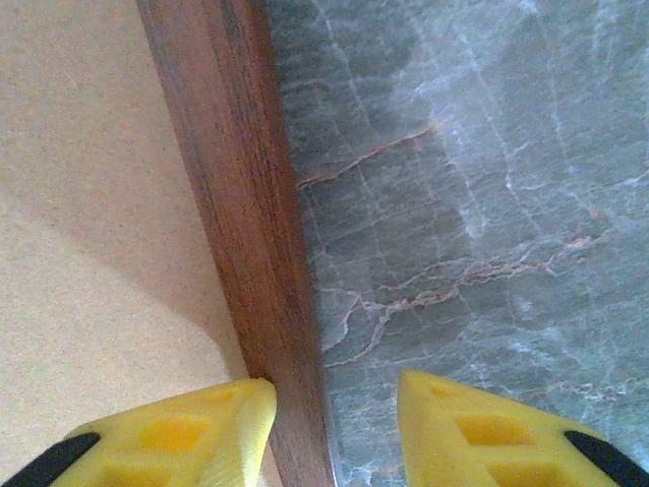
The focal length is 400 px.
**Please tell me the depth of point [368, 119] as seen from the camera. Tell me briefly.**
Close to 7.5 centimetres.

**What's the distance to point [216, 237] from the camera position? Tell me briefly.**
Somewhere near 8.1 centimetres.

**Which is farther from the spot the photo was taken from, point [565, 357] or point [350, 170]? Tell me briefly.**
The more distant is point [565, 357].

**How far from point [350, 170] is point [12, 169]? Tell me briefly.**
6.9 centimetres or so.

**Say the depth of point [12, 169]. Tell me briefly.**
8.1 centimetres or so.

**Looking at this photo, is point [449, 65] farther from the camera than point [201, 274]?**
No.

